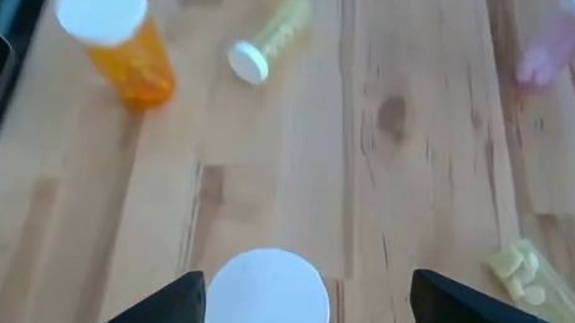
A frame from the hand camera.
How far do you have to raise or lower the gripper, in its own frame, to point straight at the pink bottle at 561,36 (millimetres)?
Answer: up 71
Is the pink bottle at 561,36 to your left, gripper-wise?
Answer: Nope
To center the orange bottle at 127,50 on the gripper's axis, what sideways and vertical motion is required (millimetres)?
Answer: left 88 / up 64
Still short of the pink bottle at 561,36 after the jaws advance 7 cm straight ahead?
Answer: Yep
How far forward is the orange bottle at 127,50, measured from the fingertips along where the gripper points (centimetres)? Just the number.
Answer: 12.7
